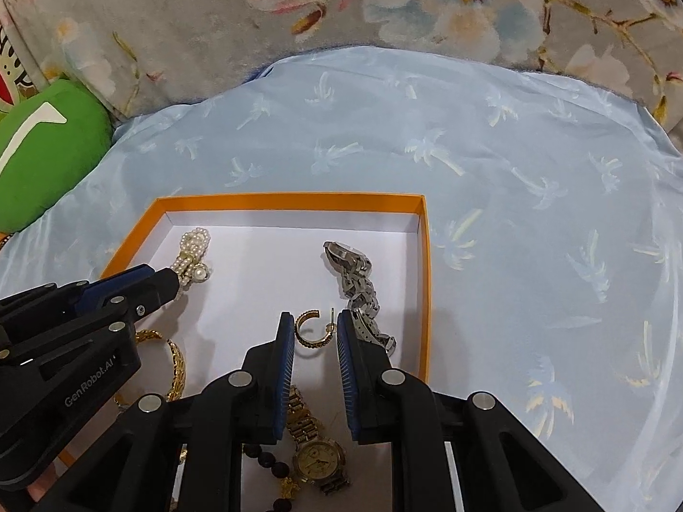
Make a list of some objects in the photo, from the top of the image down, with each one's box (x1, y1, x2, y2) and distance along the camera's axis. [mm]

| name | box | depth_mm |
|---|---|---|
| silver metal bracelet | [324, 241, 396, 356] | 161 |
| gold bracelet | [114, 329, 186, 411] | 138 |
| gold wristwatch | [286, 385, 350, 495] | 100 |

